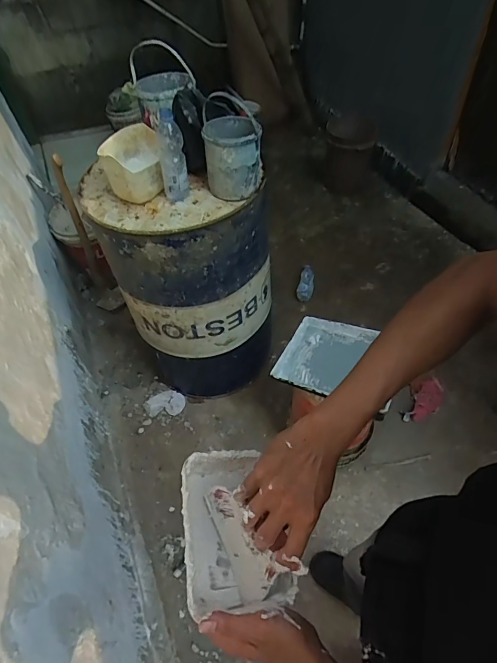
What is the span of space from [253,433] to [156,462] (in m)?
0.423

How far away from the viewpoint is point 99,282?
2.370 meters

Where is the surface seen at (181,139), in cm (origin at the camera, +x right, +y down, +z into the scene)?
(-17.8, -51.1, 105.4)

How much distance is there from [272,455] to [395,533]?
19.4cm

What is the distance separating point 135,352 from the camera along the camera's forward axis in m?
2.035

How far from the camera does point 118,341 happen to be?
6.974ft

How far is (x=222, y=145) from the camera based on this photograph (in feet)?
3.416

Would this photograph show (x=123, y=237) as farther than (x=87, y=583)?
Yes

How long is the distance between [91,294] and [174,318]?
1.258 m

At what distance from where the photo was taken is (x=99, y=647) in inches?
32.37

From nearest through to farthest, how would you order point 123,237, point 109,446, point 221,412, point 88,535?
1. point 88,535
2. point 123,237
3. point 109,446
4. point 221,412

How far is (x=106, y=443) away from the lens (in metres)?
1.535

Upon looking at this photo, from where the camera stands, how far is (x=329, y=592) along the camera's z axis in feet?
4.361

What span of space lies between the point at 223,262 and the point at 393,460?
3.419ft

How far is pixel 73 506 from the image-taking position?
97.7 centimetres

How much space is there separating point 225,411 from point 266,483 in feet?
4.681

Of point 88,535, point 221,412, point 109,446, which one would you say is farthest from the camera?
point 221,412

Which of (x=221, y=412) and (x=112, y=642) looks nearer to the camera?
(x=112, y=642)

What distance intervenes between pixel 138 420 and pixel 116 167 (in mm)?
1107

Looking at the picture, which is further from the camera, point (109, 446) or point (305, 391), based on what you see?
point (109, 446)

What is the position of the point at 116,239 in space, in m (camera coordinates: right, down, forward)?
(-0.381, -0.266, 1.136)

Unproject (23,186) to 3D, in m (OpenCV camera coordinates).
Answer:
(-1.150, -0.741, 2.017)

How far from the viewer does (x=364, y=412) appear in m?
0.401
